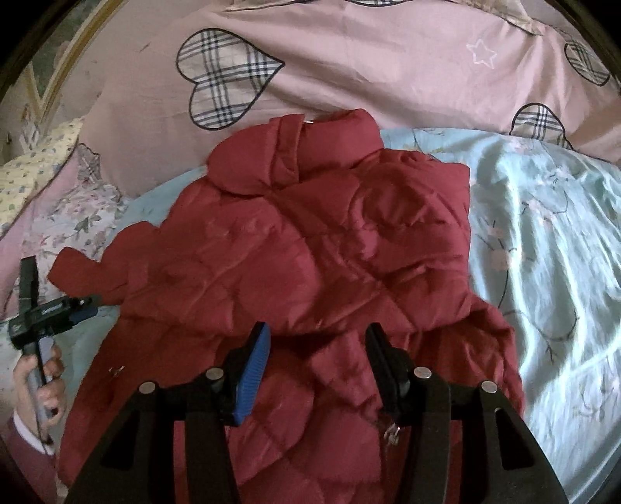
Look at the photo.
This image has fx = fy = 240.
distance camera to the spot at pixel (448, 236) (inches): 7.0
depth to the duvet at (388, 66) (inches): 10.0
sensor-to-puffer jacket at (311, 248) distance (inches): 8.8
